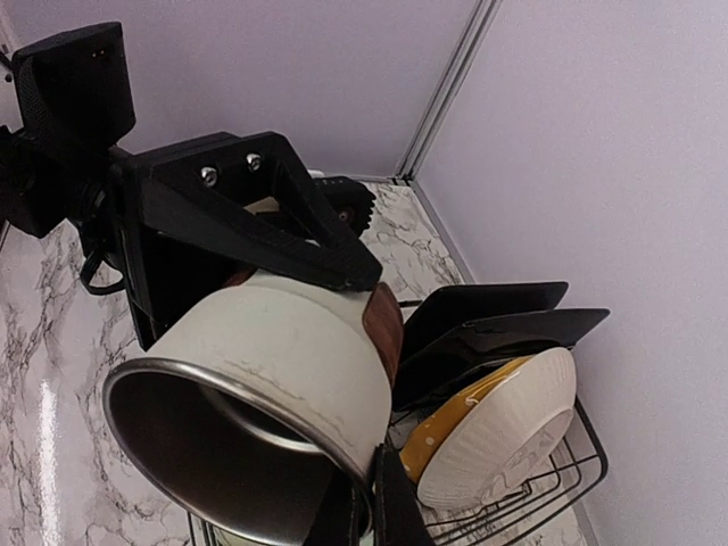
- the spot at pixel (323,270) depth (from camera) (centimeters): 11.5
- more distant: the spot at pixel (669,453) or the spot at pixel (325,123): spot at pixel (325,123)
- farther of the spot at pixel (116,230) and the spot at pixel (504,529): spot at pixel (504,529)
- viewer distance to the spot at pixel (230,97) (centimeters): 59.4
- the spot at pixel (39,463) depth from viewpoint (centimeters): 26.1
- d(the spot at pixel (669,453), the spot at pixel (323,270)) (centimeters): 47.9
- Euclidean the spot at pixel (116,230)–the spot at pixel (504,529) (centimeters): 47.5
